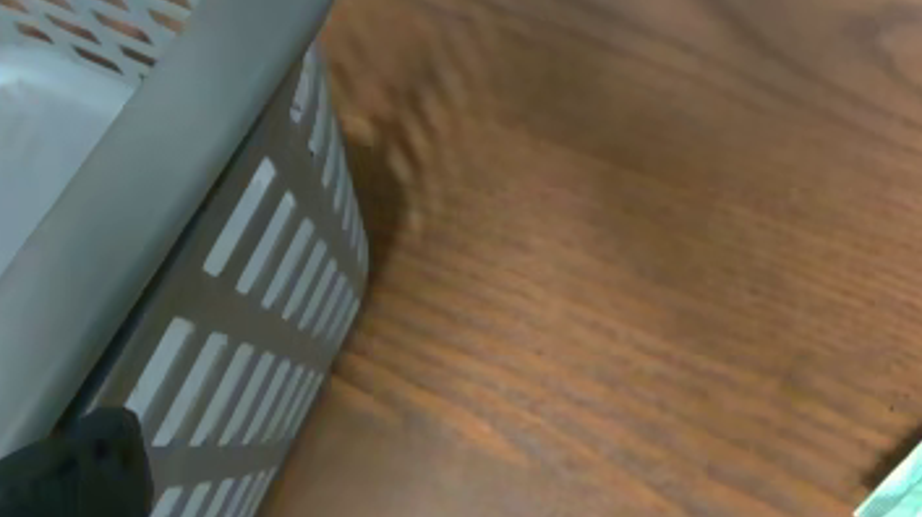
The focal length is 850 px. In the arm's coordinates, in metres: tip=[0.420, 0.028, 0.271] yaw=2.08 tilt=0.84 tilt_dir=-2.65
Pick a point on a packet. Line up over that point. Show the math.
Packet: at (910, 505)
Where the gripper would land: (521, 489)
Gap right in the picture ≈ 0.164 m
Gap up in the picture ≈ -0.006 m
Picture right, in the arm's axes = (cos(yaw), sin(yaw)) = (cos(2.08), sin(2.08)) = (-0.487, 0.873)
Picture up, in the arm's axes = (-sin(yaw), cos(yaw)) = (-0.873, -0.487)
Move = gap right × picture right + gap up × picture up = 0.164 × (-0.487, 0.873) + (-0.006) × (-0.873, -0.487) = (-0.075, 0.146) m
Goal = tip + move = (0.420, 0.028) + (-0.075, 0.146) = (0.345, 0.174) m
Length of the move = √((-0.075)² + 0.146²) = 0.164 m
Lined up before moving (within 0.02 m)? 0.164 ≥ 0.02, so no
